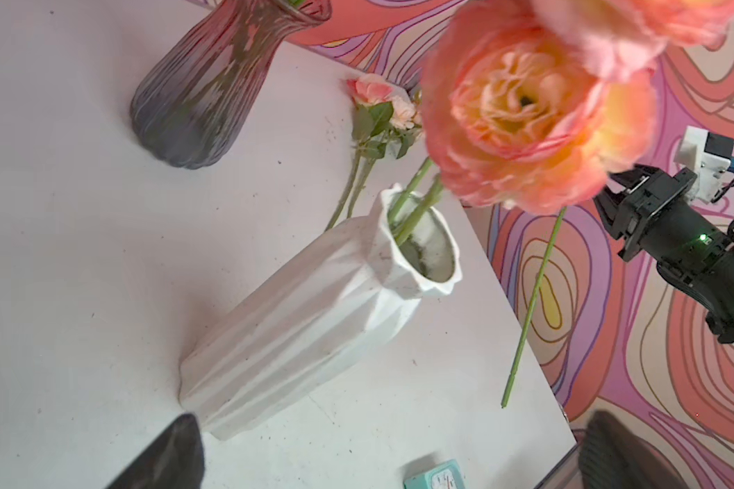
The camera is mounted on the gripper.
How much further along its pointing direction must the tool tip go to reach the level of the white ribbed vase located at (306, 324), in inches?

approximately 6.2 inches

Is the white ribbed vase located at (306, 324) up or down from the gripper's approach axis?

down

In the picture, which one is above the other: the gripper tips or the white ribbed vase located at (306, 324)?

the white ribbed vase located at (306, 324)

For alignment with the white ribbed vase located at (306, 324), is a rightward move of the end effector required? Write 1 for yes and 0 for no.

0

